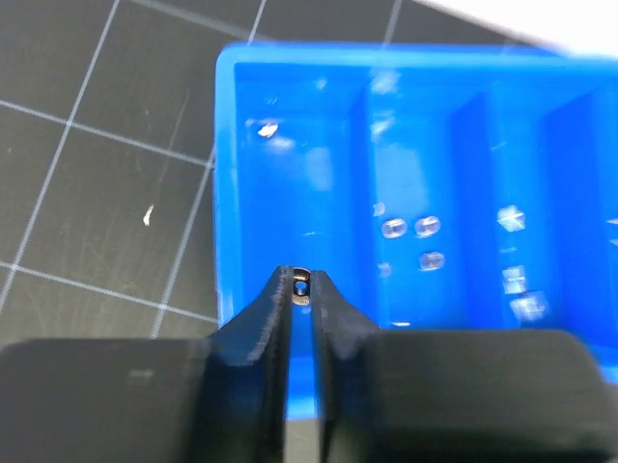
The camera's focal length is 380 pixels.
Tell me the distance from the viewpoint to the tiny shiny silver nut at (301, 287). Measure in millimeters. 149
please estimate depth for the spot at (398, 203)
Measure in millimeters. 293
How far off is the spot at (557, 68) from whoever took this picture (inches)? 9.2
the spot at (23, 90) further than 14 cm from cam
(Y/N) Y
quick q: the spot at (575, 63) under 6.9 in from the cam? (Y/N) N
